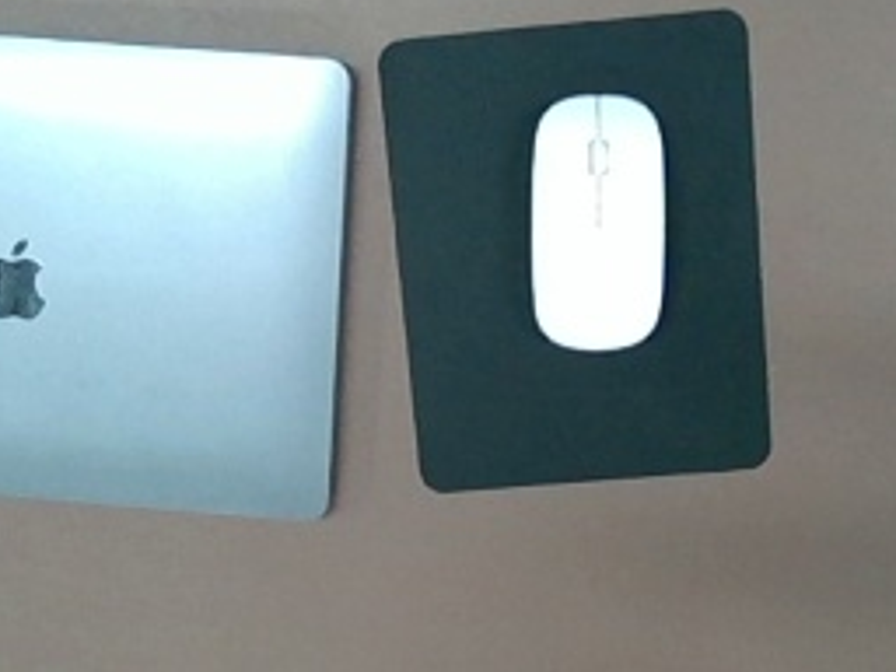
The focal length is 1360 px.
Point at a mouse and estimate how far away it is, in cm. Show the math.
Position in the image: (600, 145)
Opposite edges: (598, 96), (598, 351)
Apparent size = 351 - 96 = 255 px
True size: about 11.2 cm
Depth = focal length * true size / apparent size = 1360 * 11.2 / 255 = 59.7 cm
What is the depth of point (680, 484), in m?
0.64
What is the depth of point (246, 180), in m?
0.61
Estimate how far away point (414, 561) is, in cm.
64.8
